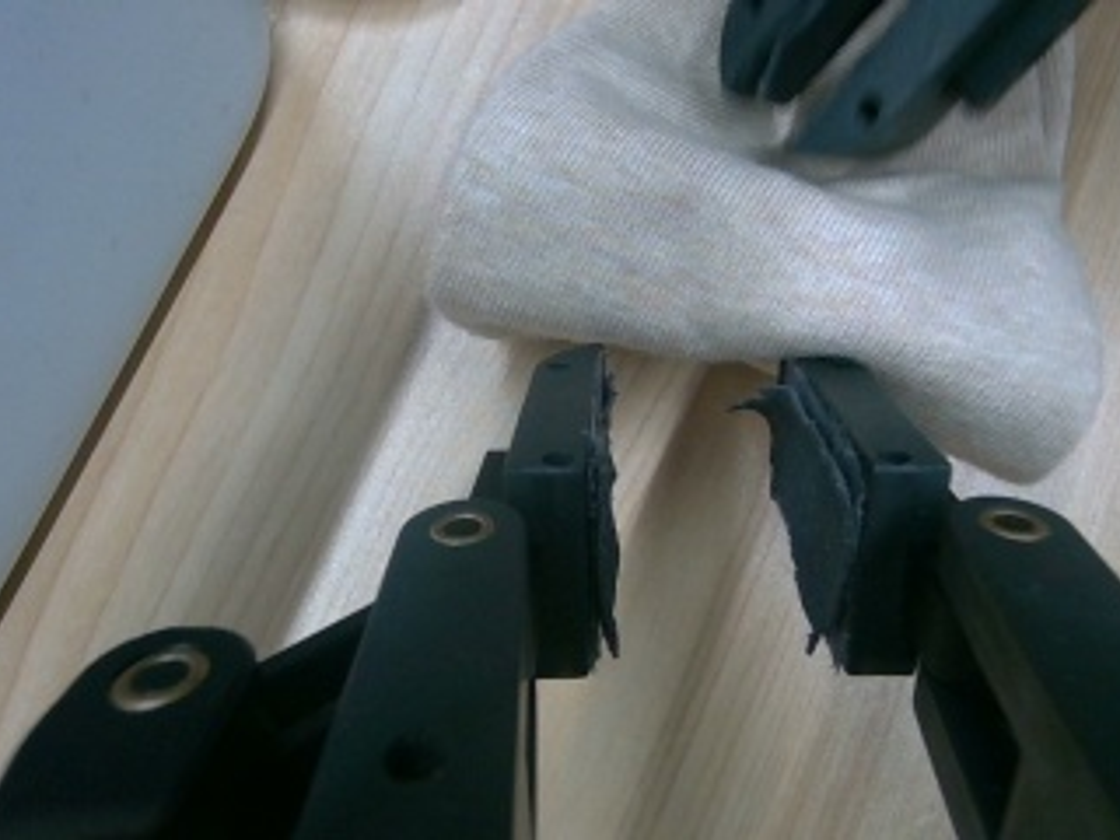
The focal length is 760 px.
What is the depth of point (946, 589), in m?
0.072
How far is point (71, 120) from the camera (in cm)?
9.8
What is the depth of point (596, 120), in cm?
9.3
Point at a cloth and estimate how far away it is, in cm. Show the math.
Location: (642, 236)
Opposite edges: (485, 109), (1079, 271)
Size in pixels = sqrt((1079 - 485)^2 + (271 - 109)^2) = 616 px
True size ≈ 7.3 cm
Distance = focal length * true size / size in pixels = 760 * 7.3 / 616 = 9.0 cm
